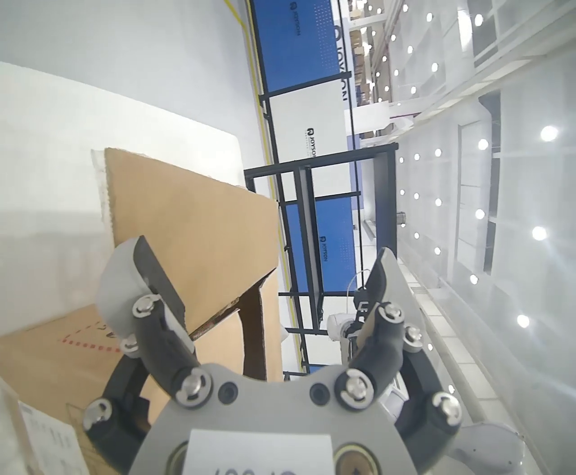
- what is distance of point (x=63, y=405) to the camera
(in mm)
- 120 mm
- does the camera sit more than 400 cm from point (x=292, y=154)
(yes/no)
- no
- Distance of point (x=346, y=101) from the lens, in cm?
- 251.0 cm
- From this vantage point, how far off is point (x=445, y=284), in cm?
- 526.9 cm
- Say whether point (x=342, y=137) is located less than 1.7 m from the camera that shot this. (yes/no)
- no
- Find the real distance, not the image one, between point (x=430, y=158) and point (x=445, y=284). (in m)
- 3.201 m
